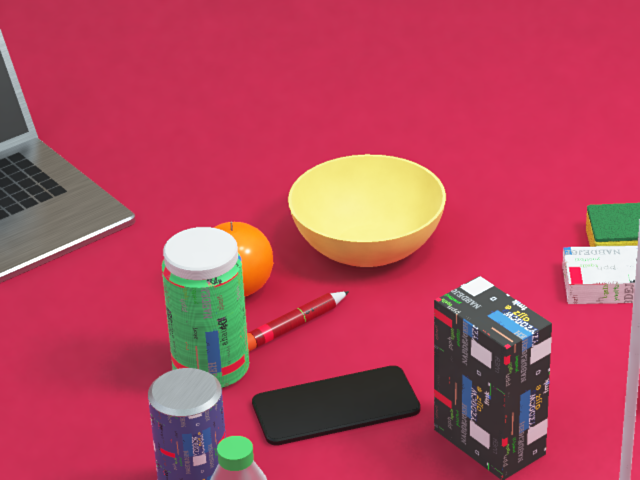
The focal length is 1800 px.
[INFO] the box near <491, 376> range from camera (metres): 1.62
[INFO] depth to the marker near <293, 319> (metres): 1.86
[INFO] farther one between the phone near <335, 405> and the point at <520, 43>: point at <520, 43>
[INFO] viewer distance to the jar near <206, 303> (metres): 1.73
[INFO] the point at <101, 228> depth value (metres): 2.02
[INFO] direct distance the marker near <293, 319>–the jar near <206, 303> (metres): 0.16
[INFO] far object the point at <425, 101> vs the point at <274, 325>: point at <425, 101>
